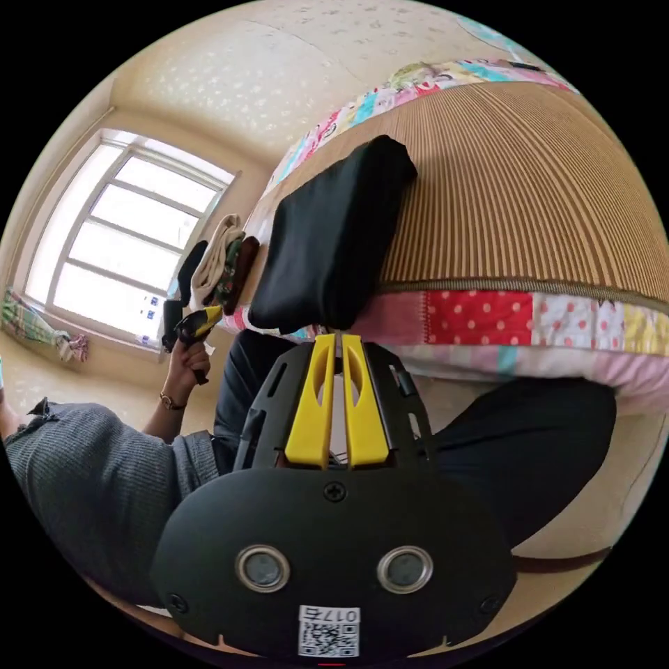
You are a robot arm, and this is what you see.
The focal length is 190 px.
What depth would a depth sensor at the camera report for the surface at (286, 421)?
A: 0.037 m B: 0.129 m C: 0.069 m
=> C
What's the range from the camera to the surface at (182, 225)?
A: 2.748 m B: 0.886 m C: 1.884 m D: 1.292 m
=> D
depth check: the surface at (430, 352) vs the surface at (160, 366), which is farther
A: the surface at (160, 366) B: the surface at (430, 352)
=> A
